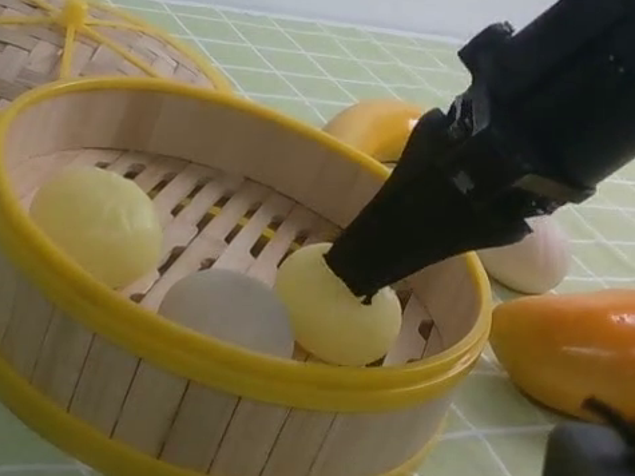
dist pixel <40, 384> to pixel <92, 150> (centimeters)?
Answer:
~16.8 centimeters.
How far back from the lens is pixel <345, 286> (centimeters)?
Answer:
~47.8 centimeters.
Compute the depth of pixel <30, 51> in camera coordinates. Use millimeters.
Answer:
~630 millimeters.
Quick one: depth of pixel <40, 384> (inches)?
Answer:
~16.8 inches.
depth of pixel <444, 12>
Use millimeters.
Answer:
~1049 millimeters.
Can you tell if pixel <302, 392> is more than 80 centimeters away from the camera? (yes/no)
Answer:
No.
